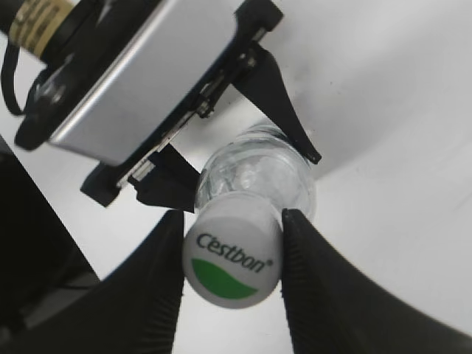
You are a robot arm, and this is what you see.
(1) Measure the gap from the fingertips to the white cap at x=232, y=250.
Solution: 2.1 centimetres
